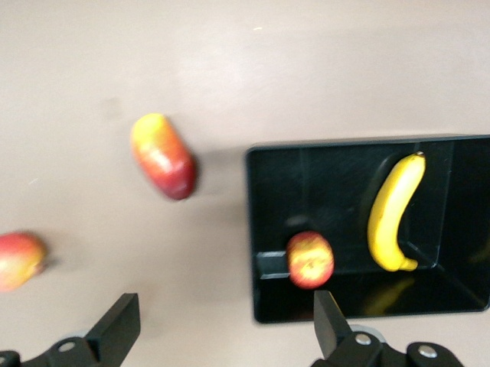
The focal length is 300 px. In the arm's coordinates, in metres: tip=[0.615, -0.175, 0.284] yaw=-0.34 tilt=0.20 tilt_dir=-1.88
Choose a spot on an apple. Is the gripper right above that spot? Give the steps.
Apple: pixel (308, 251)
Where the gripper would land: (238, 174)
Gap right in the picture ≈ 0.097 m
Gap up in the picture ≈ -0.103 m
Picture right, in the arm's axes = (cos(yaw), sin(yaw)) = (cos(-0.34), sin(-0.34)) = (0.943, -0.333)
Picture up, in the arm's axes = (-sin(yaw), cos(yaw)) = (0.333, 0.943)
Move = gap right * picture right + gap up * picture up = 0.097 * (0.943, -0.333) + (-0.103) * (0.333, 0.943) = (0.057, -0.129) m
New position = tip + move = (0.615, -0.175) + (0.057, -0.129) = (0.672, -0.304) m
Length of the move = sqrt(0.057^2 + (-0.129)^2) = 0.141 m
Lined up (within 0.02 m)? 0.141 >= 0.02, so no
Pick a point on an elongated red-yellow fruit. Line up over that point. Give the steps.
Elongated red-yellow fruit: pixel (162, 154)
Where the gripper would land: (238, 174)
Gap right in the picture ≈ -0.095 m
Gap up in the picture ≈ 0.041 m
Picture right, in the arm's axes = (cos(yaw), sin(yaw)) = (cos(-0.34), sin(-0.34)) = (0.943, -0.333)
Picture up, in the arm's axes = (-sin(yaw), cos(yaw)) = (0.333, 0.943)
Move = gap right * picture right + gap up * picture up = -0.095 * (0.943, -0.333) + 0.041 * (0.333, 0.943) = (-0.076, 0.070) m
New position = tip + move = (0.615, -0.175) + (-0.076, 0.070) = (0.539, -0.105) m
Length of the move = sqrt((-0.076)^2 + 0.070^2) = 0.103 m
Lined up to begin with (within 0.02 m)? 0.103 >= 0.02, so no
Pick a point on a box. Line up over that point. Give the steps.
Box: pixel (315, 186)
Where the gripper would land: (238, 174)
Gap right in the picture ≈ 0.115 m
Gap up in the picture ≈ -0.022 m
Picture right, in the arm's axes = (cos(yaw), sin(yaw)) = (cos(-0.34), sin(-0.34)) = (0.943, -0.333)
Picture up, in the arm's axes = (-sin(yaw), cos(yaw)) = (0.333, 0.943)
Move = gap right * picture right + gap up * picture up = 0.115 * (0.943, -0.333) + (-0.022) * (0.333, 0.943) = (0.101, -0.059) m
New position = tip + move = (0.615, -0.175) + (0.101, -0.059) = (0.716, -0.234) m
Length of the move = sqrt(0.101^2 + (-0.059)^2) = 0.117 m
Lined up to begin with (within 0.02 m)? 0.117 >= 0.02, so no
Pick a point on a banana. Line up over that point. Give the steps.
Banana: pixel (393, 196)
Where the gripper would land: (238, 174)
Gap right in the picture ≈ 0.225 m
Gap up in the picture ≈ -0.033 m
Picture right, in the arm's axes = (cos(yaw), sin(yaw)) = (cos(-0.34), sin(-0.34)) = (0.943, -0.333)
Picture up, in the arm's axes = (-sin(yaw), cos(yaw)) = (0.333, 0.943)
Move = gap right * picture right + gap up * picture up = 0.225 * (0.943, -0.333) + (-0.033) * (0.333, 0.943) = (0.201, -0.106) m
New position = tip + move = (0.615, -0.175) + (0.201, -0.106) = (0.816, -0.281) m
Length of the move = sqrt(0.201^2 + (-0.106)^2) = 0.227 m
Lined up to begin with (within 0.02 m)? 0.227 >= 0.02, so no
